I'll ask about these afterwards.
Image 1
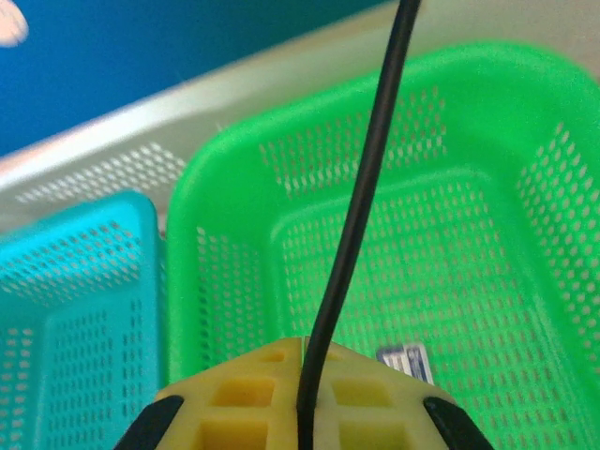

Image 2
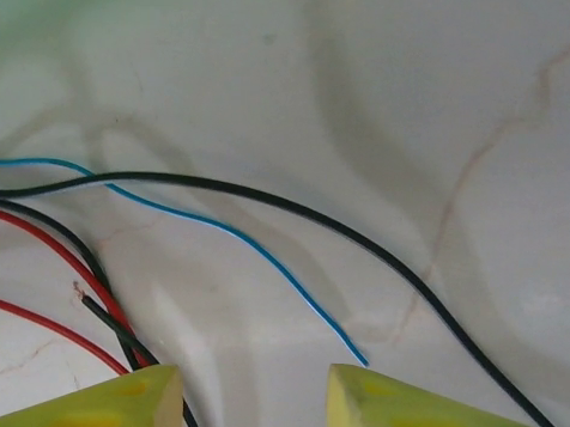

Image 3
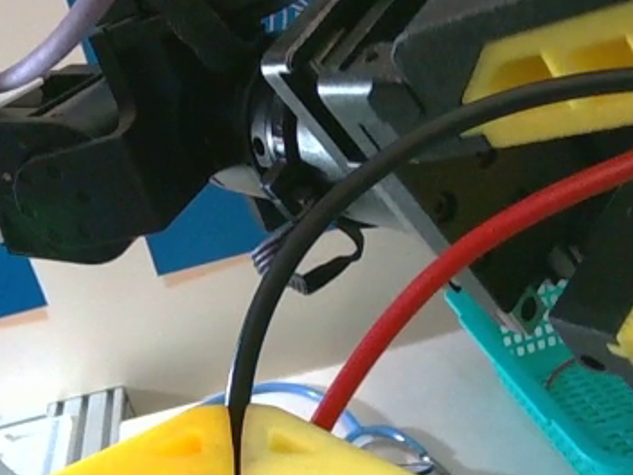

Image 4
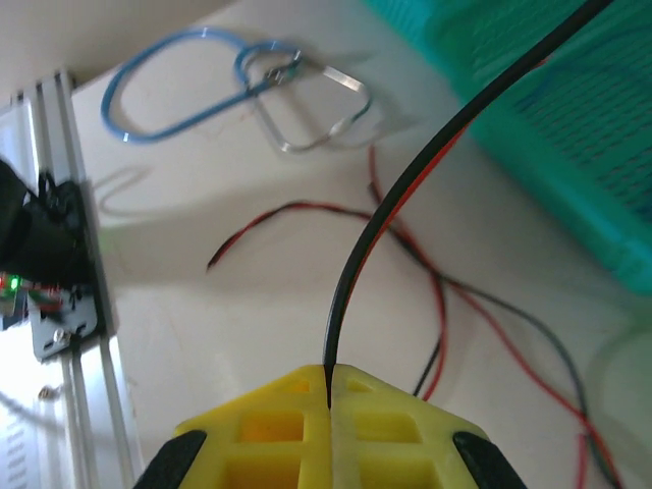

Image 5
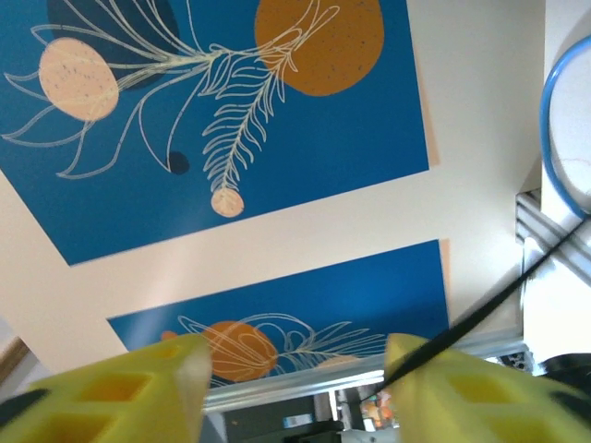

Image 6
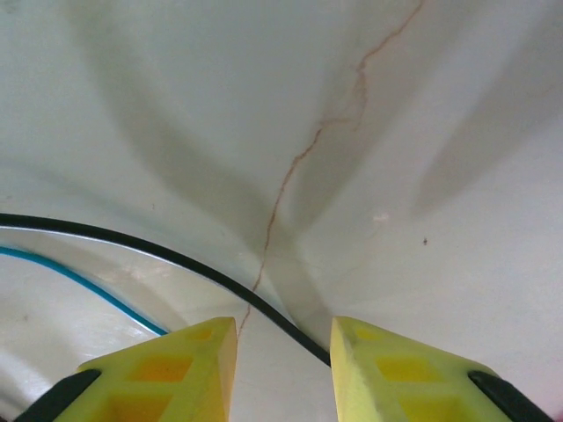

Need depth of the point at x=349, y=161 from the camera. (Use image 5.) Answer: 52.7 centimeters.
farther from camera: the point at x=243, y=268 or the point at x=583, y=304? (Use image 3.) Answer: The point at x=243, y=268 is the more distant one.
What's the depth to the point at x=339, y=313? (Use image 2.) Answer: Estimated at 14.9 centimeters.
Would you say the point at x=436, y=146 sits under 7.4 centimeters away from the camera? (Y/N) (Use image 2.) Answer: N
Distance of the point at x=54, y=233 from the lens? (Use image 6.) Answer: About 8.7 centimeters from the camera.
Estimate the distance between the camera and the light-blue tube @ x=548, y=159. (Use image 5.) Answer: Around 44.3 centimeters.
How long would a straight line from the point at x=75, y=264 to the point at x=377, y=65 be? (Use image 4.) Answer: About 36.9 centimeters apart.
